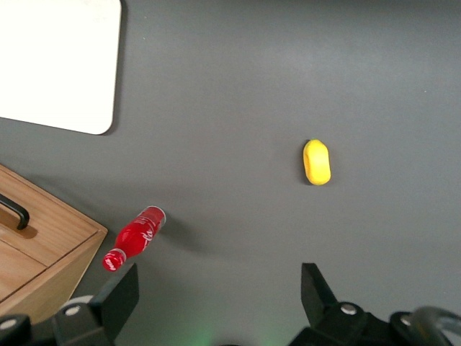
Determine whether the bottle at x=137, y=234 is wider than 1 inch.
Yes
